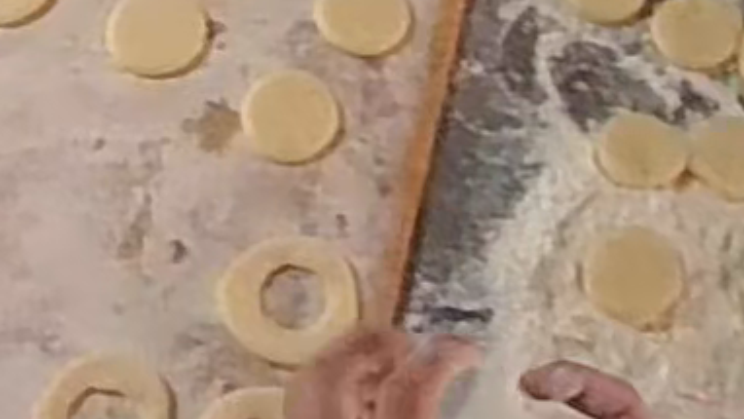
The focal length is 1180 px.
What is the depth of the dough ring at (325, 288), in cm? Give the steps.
Edges: (216, 302), (360, 302)
True size ≈ 7.6 cm
Apparent size = 360 - 216 = 144 px
Distance from the camera = focal length · true size / apparent size = 1180 · 7.6 / 144 = 62.3 cm
